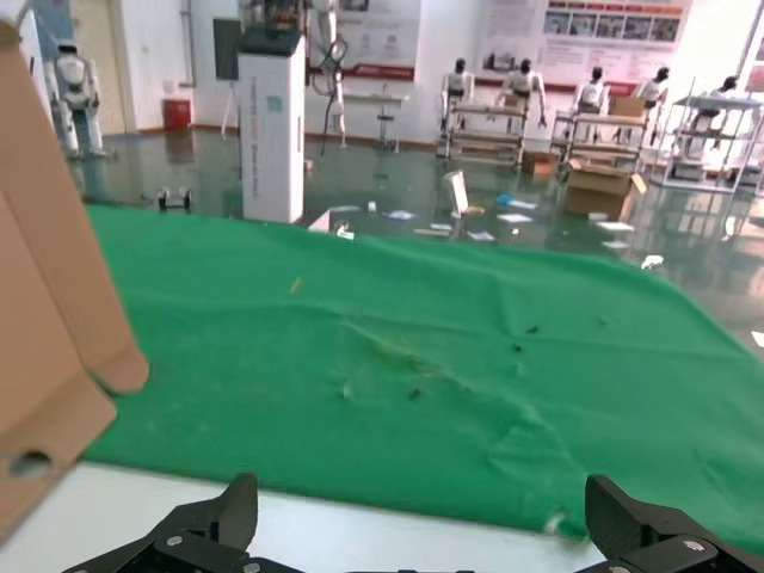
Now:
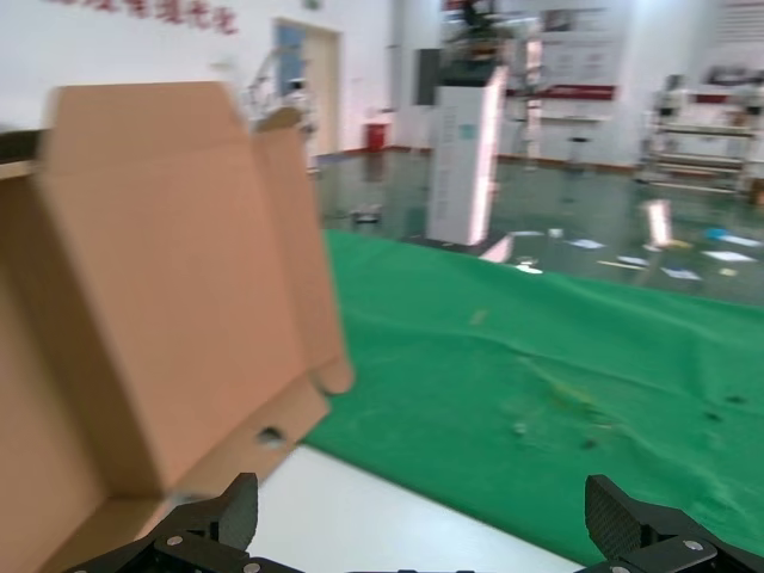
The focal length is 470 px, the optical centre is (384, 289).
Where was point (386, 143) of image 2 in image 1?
[190, 122]
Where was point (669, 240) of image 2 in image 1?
[470, 207]
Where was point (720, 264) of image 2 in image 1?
[510, 225]
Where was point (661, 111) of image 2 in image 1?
[455, 92]
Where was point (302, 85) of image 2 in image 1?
[77, 49]
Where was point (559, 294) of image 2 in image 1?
[376, 255]
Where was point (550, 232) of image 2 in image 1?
[369, 206]
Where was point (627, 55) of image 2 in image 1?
[420, 38]
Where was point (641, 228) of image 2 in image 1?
[447, 198]
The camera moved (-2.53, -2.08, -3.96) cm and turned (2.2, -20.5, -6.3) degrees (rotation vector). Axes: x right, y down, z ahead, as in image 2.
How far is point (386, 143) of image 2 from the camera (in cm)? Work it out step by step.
Same point in image 1: (190, 122)
Lens distortion: small
Corrected for the turn = (190, 122) rotated by (-2.2, 20.5, 6.3) degrees = (386, 143)
Disparity in x = 386 - 386 = 0 px, too small to triangulate
Estimated depth ~ 720.6 cm
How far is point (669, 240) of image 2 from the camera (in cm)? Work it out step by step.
Same point in image 1: (470, 207)
Lens distortion: small
Corrected for the turn = (470, 207) rotated by (-2.2, 20.5, 6.3) degrees = (673, 236)
Disparity in x = 673 - 669 = 4 px, too small to triangulate
Estimated depth ~ 377.1 cm
